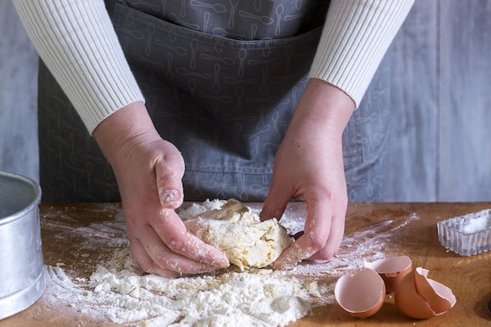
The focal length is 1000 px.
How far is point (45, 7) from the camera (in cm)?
116.0
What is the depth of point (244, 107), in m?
1.324
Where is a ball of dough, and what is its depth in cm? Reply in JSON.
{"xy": [241, 234], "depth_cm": 110.1}
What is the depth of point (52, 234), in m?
1.239
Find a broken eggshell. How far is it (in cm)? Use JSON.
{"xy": [423, 296], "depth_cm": 100.1}
